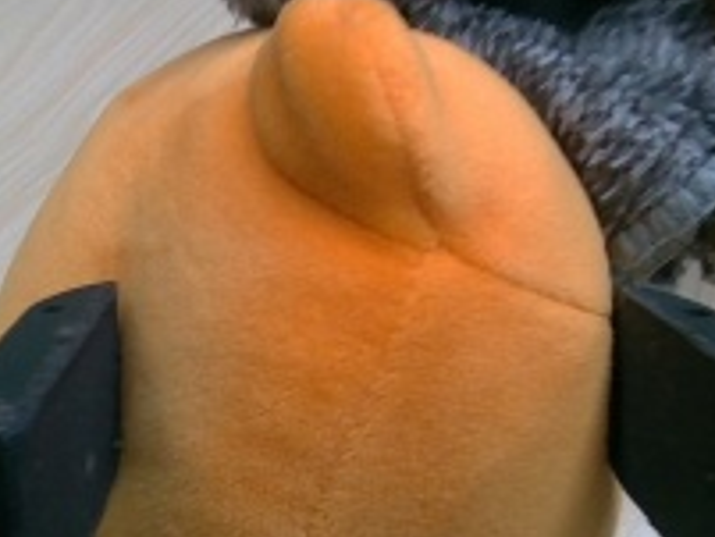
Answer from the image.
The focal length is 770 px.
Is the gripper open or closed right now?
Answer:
The gripper is open, with its two jaws wide apart on either side of the view.
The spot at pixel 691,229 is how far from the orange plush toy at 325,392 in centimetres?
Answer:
6.6
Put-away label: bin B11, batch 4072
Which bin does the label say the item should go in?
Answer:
The label says it should go in bin B11.
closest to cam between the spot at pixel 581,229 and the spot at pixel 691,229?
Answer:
spot at pixel 581,229
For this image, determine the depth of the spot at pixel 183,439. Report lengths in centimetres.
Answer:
8.4
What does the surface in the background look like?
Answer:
It is a pale, light grey surface with faint streaks, a bit like light wood.
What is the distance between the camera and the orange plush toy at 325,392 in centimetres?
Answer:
8.1
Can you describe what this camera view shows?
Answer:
A soft, rounded orange object with visible seams and a bump near its top fills most of the view, with a dark gripper jaw on each side of it. Behind it at the upper right is some grey, shaggy material. A pale, streaky surface shows at the upper left.
